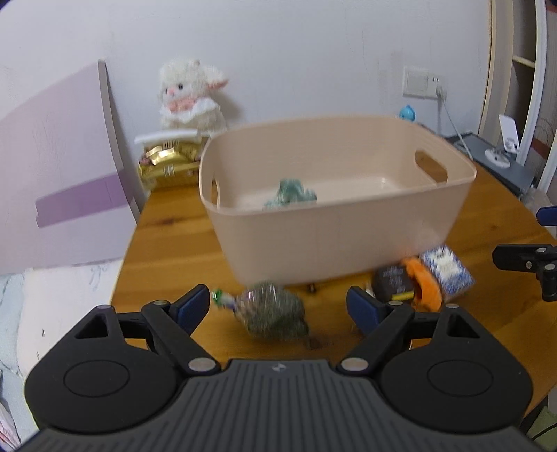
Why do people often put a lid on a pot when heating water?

A lid keeps heat in, so the water boils sooner.

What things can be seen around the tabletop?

White bin, plush toy, gold packet, several small items, cables

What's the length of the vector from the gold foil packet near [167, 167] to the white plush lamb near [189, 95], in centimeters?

My estimate is 16.0 centimeters.

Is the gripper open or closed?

The gripper is open, with its two fingers spread apart.

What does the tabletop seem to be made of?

Wood or wood-look laminate

